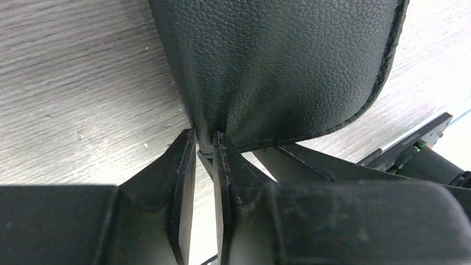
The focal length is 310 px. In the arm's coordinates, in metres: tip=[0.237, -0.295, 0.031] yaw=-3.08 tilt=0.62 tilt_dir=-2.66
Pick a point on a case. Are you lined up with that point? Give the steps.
Case: pixel (278, 31)
Spot straight below the gripper: (197, 130)
Offset right in the picture ≈ 0.038 m
Offset up in the picture ≈ 0.045 m
Picture right, in the arm's axes = (cos(yaw), sin(yaw)) = (cos(-3.08), sin(-3.08)) = (-0.998, -0.062)
Picture up, in the arm's axes = (-sin(yaw), cos(yaw)) = (0.062, -0.998)
Move = offset right × picture right + offset up × picture up = 0.038 × (-0.998, -0.062) + 0.045 × (0.062, -0.998) = (-0.035, -0.047) m
New position = tip + move = (0.237, -0.295) + (-0.035, -0.047) = (0.202, -0.342) m
Length of the move = √((-0.035)² + (-0.047)²) = 0.059 m
Lined up (within 0.02 m)? 0.059 ≥ 0.02, so no
